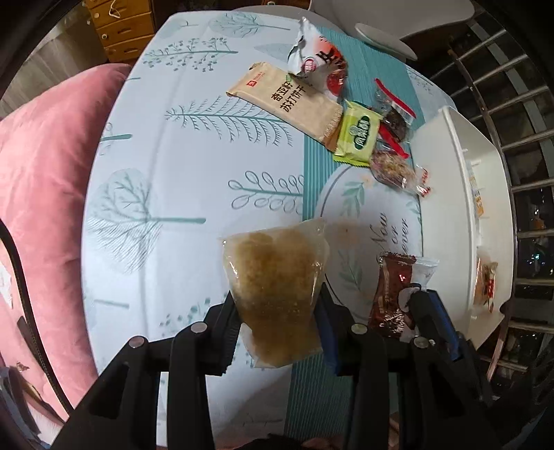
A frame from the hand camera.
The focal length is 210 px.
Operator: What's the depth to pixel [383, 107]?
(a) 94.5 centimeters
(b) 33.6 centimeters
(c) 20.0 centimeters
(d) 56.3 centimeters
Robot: c
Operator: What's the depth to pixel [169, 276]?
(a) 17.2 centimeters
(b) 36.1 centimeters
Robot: a
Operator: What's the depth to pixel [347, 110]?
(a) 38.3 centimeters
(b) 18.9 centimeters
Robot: b
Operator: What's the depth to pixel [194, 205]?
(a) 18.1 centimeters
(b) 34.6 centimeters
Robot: a
